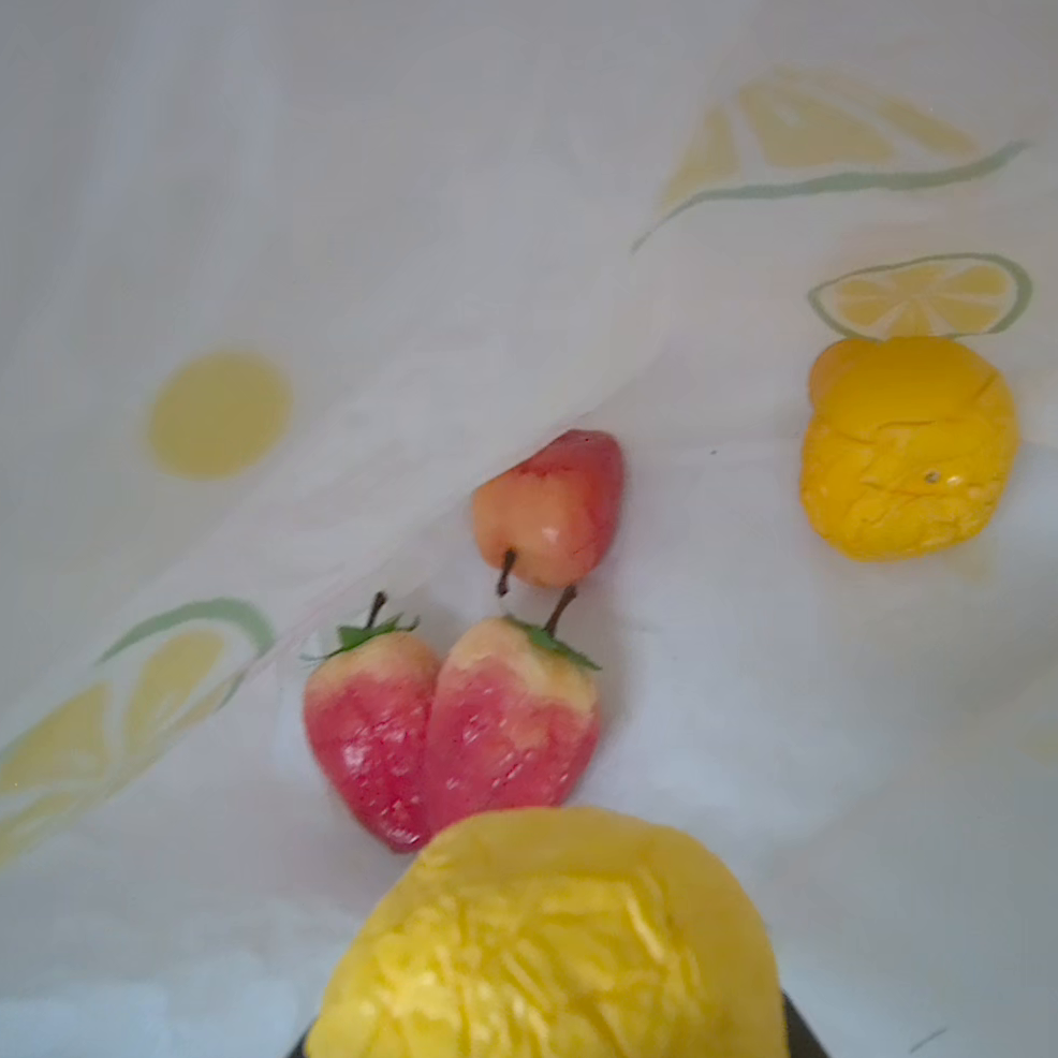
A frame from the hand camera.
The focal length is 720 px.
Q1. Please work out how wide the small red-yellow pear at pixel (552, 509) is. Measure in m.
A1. The small red-yellow pear at pixel (552, 509): about 0.059 m.

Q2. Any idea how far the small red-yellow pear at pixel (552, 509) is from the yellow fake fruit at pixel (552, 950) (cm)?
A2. ~19.3 cm

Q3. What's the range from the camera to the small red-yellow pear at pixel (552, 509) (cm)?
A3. Approximately 25.2 cm.

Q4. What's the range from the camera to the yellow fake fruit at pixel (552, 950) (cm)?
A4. Roughly 7.0 cm from the viewpoint.

